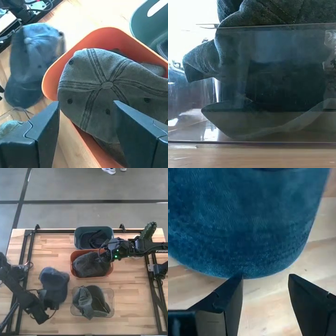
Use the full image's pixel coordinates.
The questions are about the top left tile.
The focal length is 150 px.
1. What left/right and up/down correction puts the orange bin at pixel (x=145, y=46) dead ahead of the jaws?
Translate 9.9 cm right and 2.8 cm up.
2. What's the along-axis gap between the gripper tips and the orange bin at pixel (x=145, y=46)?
Approx. 14.4 cm.
